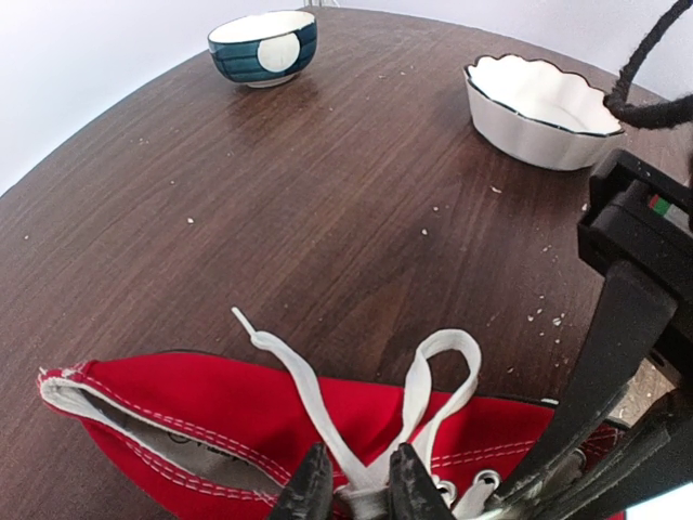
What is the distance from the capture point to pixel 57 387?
86 millimetres

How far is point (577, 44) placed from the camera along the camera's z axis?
402 mm

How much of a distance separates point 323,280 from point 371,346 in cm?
4.6

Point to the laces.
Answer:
(417, 381)

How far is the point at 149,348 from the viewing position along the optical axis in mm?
171

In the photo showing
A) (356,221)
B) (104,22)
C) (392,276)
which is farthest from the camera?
(104,22)

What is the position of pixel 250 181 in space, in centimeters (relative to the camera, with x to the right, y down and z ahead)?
(-7.4, -6.3, 24.5)

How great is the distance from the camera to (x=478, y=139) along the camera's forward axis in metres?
0.269

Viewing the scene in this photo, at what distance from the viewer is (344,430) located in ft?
0.372

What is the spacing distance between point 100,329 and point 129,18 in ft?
1.407

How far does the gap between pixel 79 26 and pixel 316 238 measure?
428 mm

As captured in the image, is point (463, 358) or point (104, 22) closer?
point (463, 358)

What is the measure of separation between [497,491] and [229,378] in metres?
0.095

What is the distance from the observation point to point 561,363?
15.8 centimetres

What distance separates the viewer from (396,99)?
1.018ft

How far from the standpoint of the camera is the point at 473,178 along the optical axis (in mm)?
239

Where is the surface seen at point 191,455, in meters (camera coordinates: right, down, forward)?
(-0.054, 0.061, 0.102)

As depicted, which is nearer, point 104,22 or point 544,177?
point 544,177
